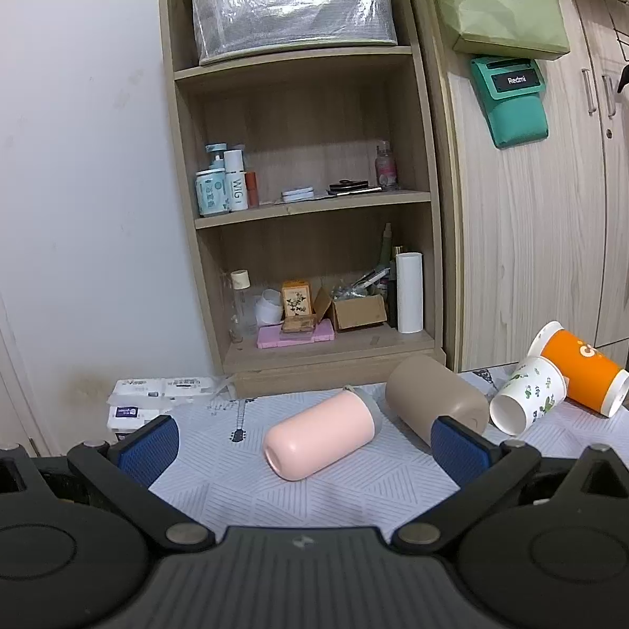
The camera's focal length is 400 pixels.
> If a card slides sideways across the lens and the white roll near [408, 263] is still visible after the orange paper cup is hidden, which side did the card come from, left or right?
right
> Gust hitting the orange paper cup on its outward-facing side: would it move right or left in the photo?
left
> If the white roll were stacked directly on top of the pink tumbler, which way would the white roll have to shift sideways in the image: left or right?
left
> If pixels are streamed from the bottom row upward, does the orange paper cup arrive before the white roll?
yes
